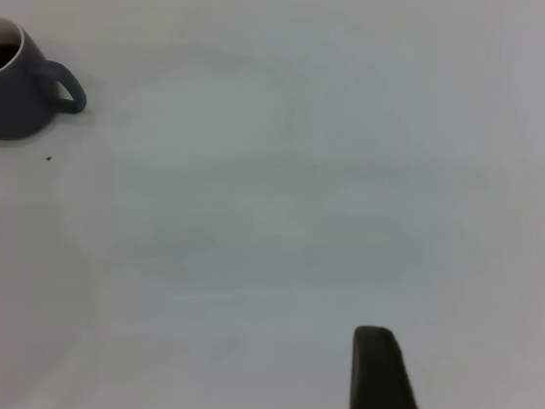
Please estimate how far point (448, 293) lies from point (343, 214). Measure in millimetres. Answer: 108 millimetres
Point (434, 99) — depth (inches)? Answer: 22.6 inches
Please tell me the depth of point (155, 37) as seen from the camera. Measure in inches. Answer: 23.9 inches
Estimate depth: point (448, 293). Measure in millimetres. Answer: 484 millimetres
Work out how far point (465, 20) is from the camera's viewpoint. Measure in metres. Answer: 0.622 metres
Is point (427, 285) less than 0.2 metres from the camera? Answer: no
